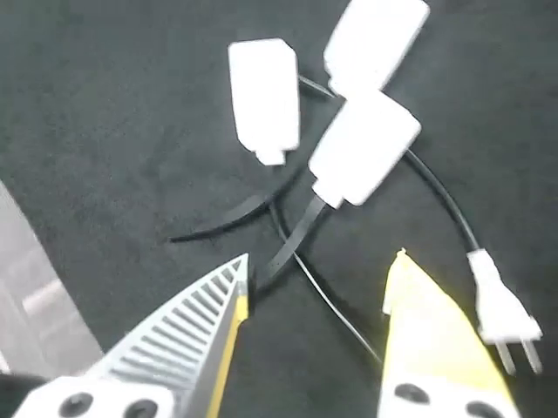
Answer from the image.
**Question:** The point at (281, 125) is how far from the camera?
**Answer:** about 20.0 centimetres

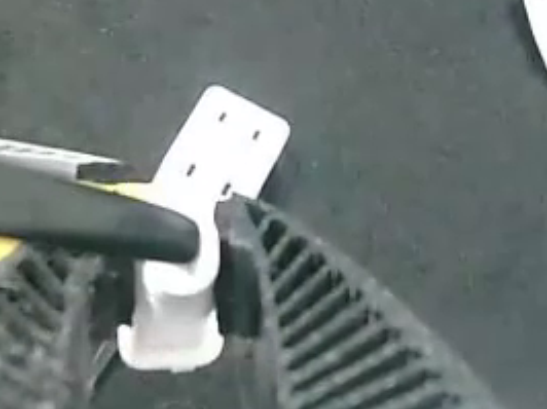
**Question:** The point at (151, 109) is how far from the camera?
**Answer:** about 30.1 centimetres

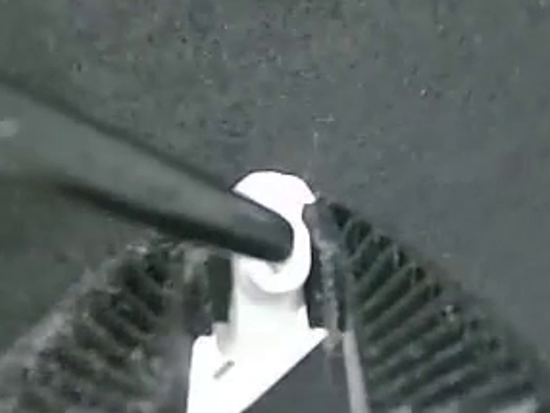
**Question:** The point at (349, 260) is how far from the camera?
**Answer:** about 12.0 centimetres

